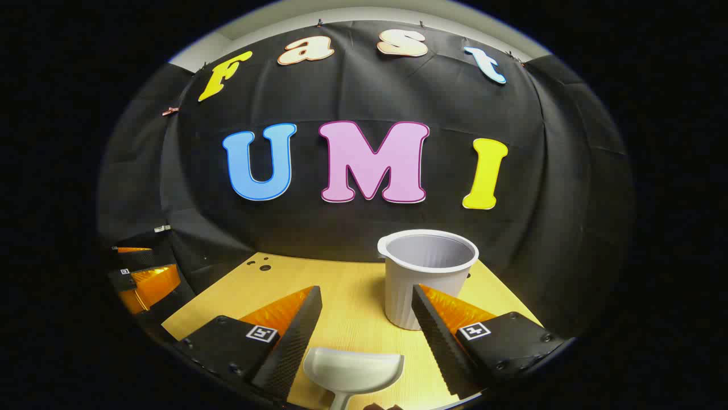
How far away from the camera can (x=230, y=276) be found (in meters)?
0.550

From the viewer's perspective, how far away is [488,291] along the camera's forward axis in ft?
1.467

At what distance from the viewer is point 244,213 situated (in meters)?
0.632

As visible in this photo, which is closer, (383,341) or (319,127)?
(383,341)

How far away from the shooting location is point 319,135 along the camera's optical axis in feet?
1.710

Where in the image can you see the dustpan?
(354,371)

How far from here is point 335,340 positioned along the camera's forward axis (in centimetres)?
33.3

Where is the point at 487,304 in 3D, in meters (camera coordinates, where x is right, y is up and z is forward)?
(0.375, -0.330, 0.391)

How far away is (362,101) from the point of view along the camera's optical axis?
47.2cm

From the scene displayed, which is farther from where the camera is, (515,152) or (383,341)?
(515,152)

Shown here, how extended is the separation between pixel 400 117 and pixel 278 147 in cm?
41.1

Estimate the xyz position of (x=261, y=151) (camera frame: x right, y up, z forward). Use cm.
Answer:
(-36.9, 23.3, 54.3)

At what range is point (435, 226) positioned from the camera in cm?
61.0

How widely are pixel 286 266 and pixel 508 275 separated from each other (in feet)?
3.300

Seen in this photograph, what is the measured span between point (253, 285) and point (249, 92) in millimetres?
834

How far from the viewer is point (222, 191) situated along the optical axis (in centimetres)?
57.4

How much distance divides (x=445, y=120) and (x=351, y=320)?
73.0 centimetres

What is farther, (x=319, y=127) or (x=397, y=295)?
(x=319, y=127)
